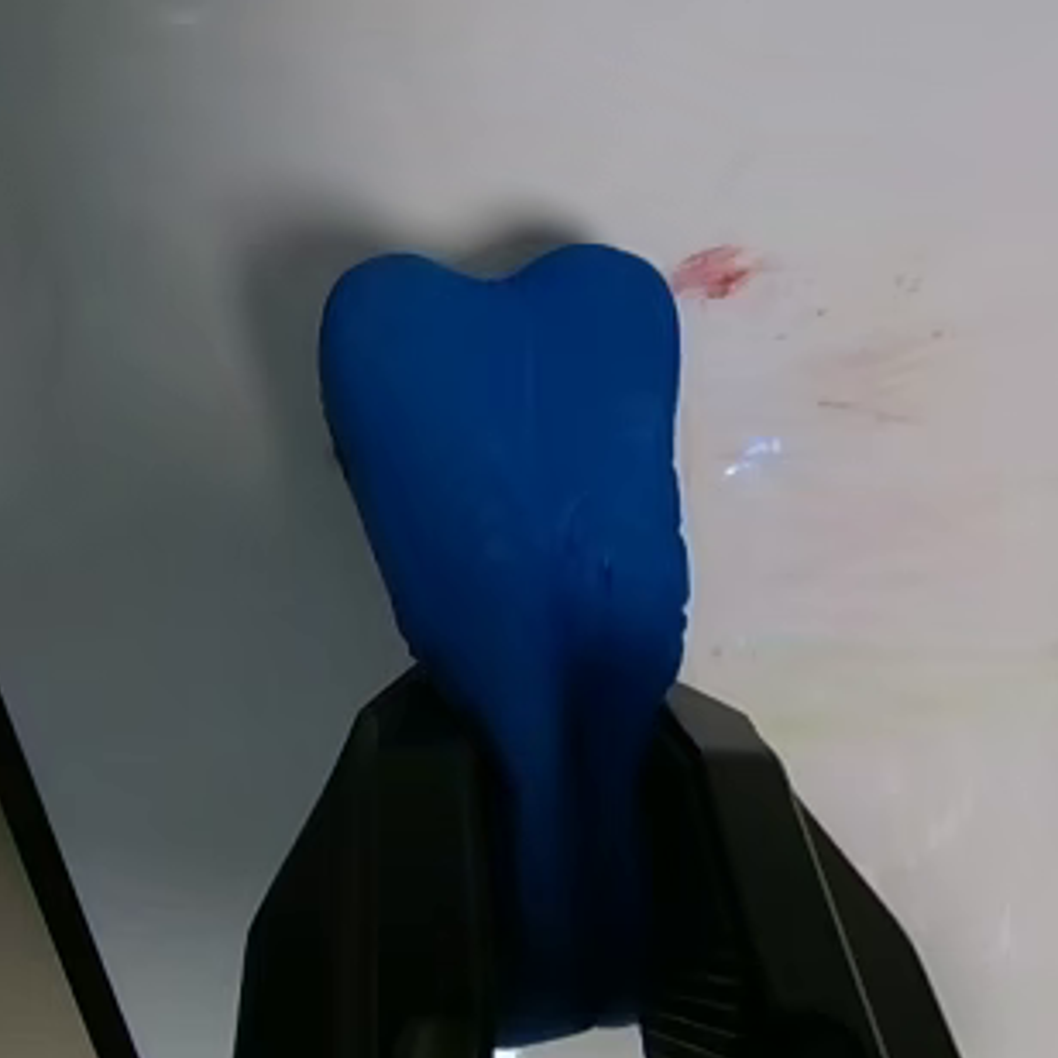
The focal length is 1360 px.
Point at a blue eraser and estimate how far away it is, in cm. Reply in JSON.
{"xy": [499, 407], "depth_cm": 12.2}
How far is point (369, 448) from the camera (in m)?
0.12
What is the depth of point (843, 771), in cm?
15.7
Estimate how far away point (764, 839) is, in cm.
10.2
